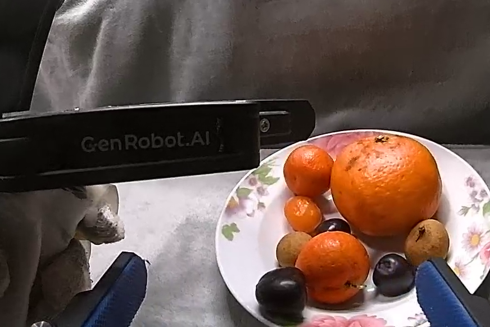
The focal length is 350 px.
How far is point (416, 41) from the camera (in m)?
0.248
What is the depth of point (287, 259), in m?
0.200
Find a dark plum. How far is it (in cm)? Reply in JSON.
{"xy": [393, 274], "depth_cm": 17.5}
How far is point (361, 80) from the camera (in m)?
0.286
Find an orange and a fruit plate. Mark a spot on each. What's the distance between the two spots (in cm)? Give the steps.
Orange: pixel (387, 183), depth ≈ 18.8 cm
Fruit plate: pixel (253, 224), depth ≈ 23.2 cm
Difference in the image plane ≈ 8.4 cm
Depth difference = 23.2 − 18.8 = 4.4 cm
Straight-line distance = √(difference in the image plane² + depth difference²) = √(8.4² + 4.4²) = 9.5 cm
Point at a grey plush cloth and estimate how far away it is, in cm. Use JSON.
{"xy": [446, 31], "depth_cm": 23.5}
